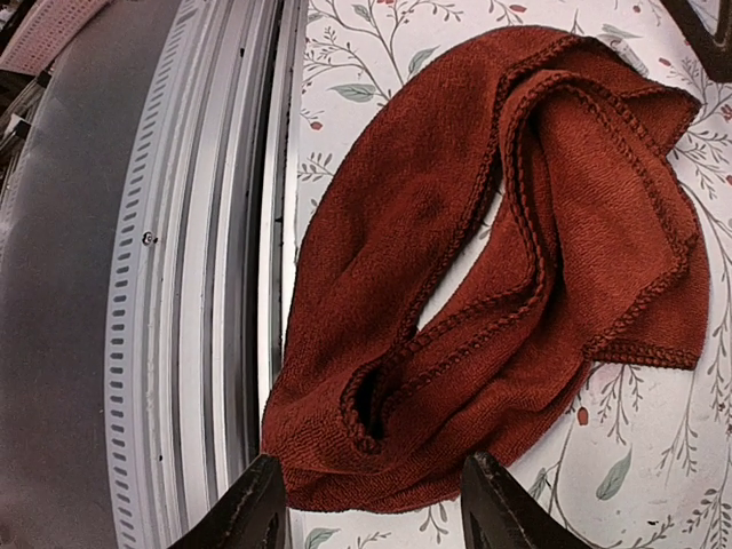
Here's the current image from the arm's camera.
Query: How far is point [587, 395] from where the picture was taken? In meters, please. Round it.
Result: 0.15 meters.
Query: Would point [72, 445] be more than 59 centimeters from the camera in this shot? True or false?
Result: False.
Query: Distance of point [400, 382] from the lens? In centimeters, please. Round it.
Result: 15 centimeters.
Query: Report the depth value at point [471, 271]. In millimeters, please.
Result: 164 millimeters.
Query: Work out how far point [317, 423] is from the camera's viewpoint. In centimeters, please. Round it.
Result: 11 centimeters.
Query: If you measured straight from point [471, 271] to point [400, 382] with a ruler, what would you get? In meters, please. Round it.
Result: 0.06 meters.
